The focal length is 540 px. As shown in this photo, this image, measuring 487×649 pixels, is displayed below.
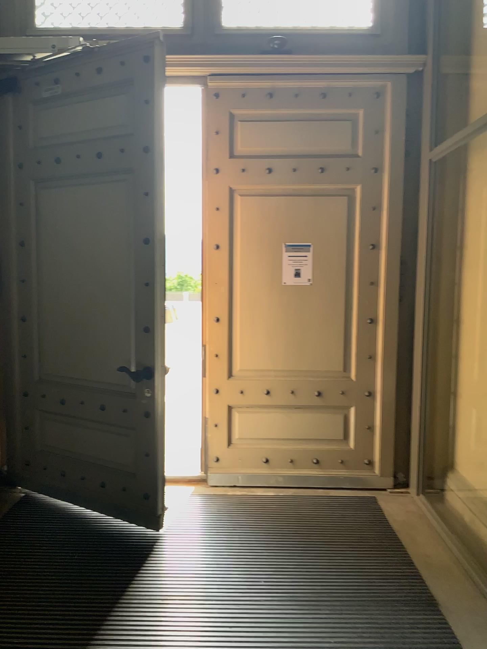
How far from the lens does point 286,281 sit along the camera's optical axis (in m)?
3.85

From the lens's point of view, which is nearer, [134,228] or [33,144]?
[134,228]

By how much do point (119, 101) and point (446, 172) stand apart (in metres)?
2.17

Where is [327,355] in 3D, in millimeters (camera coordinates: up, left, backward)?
(-270, -608, -3885)

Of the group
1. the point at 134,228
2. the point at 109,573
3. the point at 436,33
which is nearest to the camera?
the point at 109,573

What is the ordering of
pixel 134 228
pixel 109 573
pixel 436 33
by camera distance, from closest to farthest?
pixel 109 573, pixel 134 228, pixel 436 33

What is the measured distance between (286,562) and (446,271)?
85.1 inches

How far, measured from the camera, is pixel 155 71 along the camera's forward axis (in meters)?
3.11

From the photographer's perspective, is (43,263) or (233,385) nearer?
(43,263)

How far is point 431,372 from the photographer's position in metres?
3.78

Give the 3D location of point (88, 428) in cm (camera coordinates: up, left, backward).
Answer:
(-72, 100, -353)

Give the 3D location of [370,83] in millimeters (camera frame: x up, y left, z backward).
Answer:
(1594, -871, -3691)

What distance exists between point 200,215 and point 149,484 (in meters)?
1.85

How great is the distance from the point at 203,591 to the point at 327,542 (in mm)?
836

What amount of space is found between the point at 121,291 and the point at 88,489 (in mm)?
1332

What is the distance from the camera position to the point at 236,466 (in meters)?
3.96

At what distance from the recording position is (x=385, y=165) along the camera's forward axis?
12.3ft

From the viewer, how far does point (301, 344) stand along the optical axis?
3883 millimetres

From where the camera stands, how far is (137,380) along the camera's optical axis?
10.7 ft

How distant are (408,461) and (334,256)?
1.56 meters

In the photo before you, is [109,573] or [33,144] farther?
[33,144]

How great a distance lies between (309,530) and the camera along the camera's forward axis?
3285 mm

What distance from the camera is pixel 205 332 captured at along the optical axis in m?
3.87
